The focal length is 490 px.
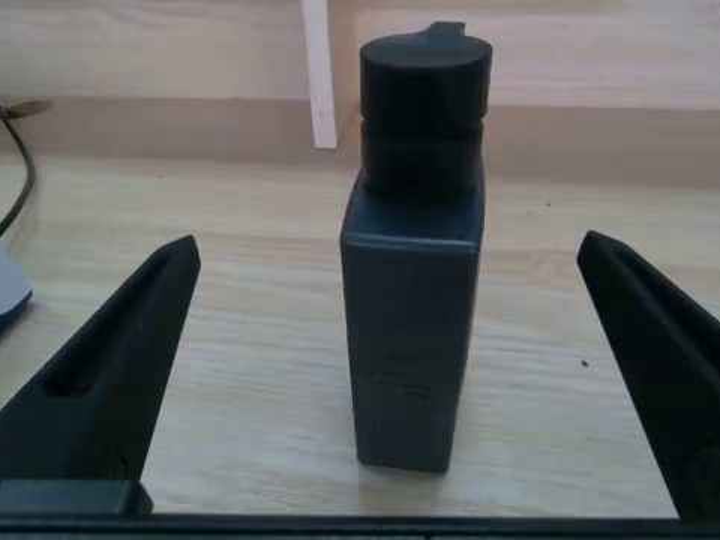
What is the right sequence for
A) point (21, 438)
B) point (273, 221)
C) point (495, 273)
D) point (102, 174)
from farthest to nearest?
point (102, 174) > point (273, 221) > point (495, 273) > point (21, 438)

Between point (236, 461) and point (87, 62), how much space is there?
45.9 centimetres

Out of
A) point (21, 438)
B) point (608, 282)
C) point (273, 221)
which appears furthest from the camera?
point (273, 221)

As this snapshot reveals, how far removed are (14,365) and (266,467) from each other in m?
0.134

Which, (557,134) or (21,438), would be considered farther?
(557,134)

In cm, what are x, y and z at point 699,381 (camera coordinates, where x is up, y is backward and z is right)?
(-1.8, -7.9, 5.5)

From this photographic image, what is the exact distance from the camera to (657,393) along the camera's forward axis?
9.1 centimetres

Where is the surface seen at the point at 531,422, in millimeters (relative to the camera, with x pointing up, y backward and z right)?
(-58, -187, 65)

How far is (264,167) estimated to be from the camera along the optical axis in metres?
0.353

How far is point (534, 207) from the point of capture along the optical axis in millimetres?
294

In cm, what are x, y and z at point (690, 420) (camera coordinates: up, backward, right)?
(-2.5, -8.1, 5.5)

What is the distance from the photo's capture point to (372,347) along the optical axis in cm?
13.3

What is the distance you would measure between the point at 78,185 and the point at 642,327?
37.2 cm

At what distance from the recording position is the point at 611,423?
186 millimetres

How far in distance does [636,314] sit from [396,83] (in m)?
0.067

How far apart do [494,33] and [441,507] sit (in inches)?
13.60

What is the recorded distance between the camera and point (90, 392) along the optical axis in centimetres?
7.5

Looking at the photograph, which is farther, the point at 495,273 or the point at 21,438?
the point at 495,273

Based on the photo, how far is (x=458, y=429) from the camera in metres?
0.186

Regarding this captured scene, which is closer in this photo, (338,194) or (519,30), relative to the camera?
(338,194)

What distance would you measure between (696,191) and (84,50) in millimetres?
526

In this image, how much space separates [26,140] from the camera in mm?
424

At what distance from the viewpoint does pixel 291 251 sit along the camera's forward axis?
275 mm
